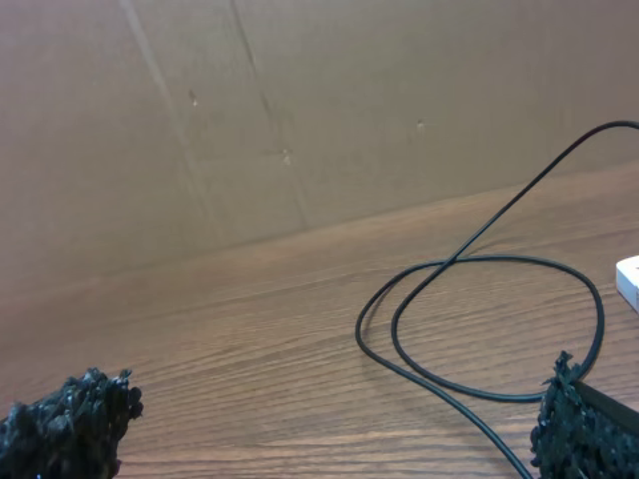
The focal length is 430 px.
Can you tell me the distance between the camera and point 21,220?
738 millimetres

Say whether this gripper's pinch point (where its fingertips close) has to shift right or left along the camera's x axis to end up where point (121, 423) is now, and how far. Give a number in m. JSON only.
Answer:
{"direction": "left", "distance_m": 0.046}

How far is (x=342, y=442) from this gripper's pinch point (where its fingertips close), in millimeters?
238

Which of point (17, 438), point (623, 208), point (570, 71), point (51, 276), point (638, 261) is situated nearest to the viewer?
point (17, 438)

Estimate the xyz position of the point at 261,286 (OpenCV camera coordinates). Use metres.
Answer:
(-0.072, 0.059, 0.546)

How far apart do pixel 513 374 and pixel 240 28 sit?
504mm

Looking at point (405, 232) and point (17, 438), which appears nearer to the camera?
point (17, 438)

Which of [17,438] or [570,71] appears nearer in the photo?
[17,438]

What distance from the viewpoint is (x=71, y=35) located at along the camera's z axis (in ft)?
1.937

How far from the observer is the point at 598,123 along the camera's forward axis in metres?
0.534

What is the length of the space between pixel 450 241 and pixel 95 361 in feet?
1.432

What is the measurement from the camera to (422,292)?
43.1cm

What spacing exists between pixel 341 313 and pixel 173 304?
0.255 m

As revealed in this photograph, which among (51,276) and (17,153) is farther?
(51,276)

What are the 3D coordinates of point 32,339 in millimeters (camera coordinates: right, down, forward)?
(-399, 140, 614)

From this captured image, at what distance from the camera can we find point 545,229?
46.3 centimetres

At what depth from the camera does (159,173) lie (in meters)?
0.662

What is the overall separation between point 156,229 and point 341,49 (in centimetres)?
40.1

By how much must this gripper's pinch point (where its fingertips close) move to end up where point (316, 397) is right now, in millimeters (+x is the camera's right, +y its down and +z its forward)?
(-6, 94, 256)

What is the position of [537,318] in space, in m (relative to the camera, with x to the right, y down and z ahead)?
(0.181, 0.066, 0.350)

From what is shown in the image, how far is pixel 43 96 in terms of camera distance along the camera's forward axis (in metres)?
0.635

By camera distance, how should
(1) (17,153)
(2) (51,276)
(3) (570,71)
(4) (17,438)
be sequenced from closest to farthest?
(4) (17,438)
(3) (570,71)
(1) (17,153)
(2) (51,276)

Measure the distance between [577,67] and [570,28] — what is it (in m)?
0.046

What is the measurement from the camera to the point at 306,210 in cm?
65.1

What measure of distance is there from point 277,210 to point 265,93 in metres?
0.170

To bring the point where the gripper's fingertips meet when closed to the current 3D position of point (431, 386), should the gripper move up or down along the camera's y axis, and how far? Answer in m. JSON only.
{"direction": "down", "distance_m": 0.068}

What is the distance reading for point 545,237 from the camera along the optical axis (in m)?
0.450
